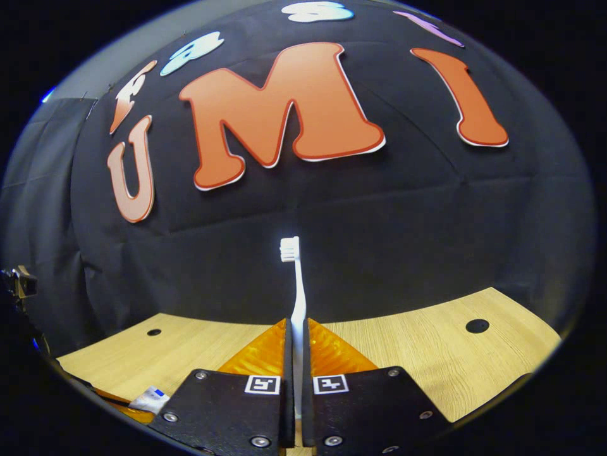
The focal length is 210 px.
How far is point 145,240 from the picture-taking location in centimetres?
48.2

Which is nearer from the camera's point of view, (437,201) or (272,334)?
(272,334)

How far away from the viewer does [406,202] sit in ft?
1.067

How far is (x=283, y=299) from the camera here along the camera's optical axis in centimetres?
44.2

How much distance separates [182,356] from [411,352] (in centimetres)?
51.2

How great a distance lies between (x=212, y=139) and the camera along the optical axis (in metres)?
0.345

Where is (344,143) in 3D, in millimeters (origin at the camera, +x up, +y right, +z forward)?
(160, 69, 309)

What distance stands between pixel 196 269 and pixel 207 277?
0.040m

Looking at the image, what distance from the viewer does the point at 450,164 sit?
0.282m

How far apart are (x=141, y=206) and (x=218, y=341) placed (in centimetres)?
46.9

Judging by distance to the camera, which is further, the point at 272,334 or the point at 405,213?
the point at 405,213

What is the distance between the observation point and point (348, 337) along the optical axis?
375mm

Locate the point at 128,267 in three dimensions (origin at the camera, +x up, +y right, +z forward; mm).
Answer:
(-170, -680, 561)

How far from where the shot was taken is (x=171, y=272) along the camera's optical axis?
49.4 centimetres

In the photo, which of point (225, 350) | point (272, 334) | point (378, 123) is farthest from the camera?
point (225, 350)

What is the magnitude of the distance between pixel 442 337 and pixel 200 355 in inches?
21.27

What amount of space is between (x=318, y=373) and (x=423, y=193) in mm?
350

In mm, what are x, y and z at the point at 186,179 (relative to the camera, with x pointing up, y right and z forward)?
(124, -258, 387)

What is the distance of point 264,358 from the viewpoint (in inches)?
3.20

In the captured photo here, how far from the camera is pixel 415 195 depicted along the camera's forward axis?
318mm

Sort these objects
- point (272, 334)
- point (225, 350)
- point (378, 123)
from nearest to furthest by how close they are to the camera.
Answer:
point (272, 334)
point (378, 123)
point (225, 350)

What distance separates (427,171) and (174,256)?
62.5 centimetres

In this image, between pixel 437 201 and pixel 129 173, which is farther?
pixel 129 173
